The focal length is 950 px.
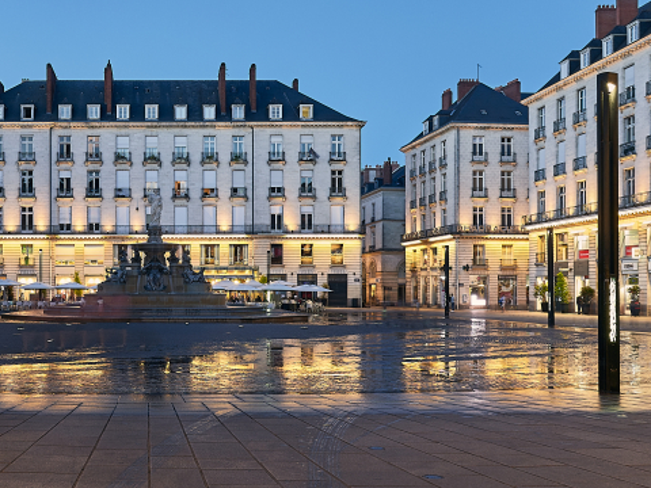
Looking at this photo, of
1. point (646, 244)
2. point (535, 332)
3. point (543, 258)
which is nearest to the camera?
point (535, 332)

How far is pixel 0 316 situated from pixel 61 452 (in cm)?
3826

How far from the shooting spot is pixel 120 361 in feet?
64.7

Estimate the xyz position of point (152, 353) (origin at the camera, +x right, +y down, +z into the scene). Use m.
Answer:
(-4.06, 2.57, 22.25)

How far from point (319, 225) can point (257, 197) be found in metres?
5.71

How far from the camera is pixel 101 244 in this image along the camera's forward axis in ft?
250

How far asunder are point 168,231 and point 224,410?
66491 millimetres

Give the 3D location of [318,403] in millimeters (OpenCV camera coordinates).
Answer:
(-148, 2109, 13100)

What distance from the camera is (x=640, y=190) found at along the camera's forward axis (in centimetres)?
6161

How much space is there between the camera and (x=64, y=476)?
7812 millimetres

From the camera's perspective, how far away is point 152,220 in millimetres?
44271

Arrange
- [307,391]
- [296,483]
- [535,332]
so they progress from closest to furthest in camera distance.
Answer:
[296,483] → [307,391] → [535,332]

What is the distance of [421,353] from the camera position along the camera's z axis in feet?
78.5

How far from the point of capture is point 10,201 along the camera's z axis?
75296 mm

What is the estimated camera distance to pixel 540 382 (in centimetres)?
1667

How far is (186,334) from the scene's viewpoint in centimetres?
3081

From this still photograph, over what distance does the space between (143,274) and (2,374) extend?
26248mm

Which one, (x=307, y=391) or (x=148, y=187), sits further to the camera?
(x=148, y=187)

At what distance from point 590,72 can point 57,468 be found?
6234cm

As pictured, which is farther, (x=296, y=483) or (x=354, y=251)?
(x=354, y=251)

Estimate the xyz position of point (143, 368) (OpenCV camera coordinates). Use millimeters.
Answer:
(-3501, 2387, 18181)

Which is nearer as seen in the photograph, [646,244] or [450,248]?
[646,244]

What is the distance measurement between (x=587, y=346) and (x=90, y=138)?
187ft
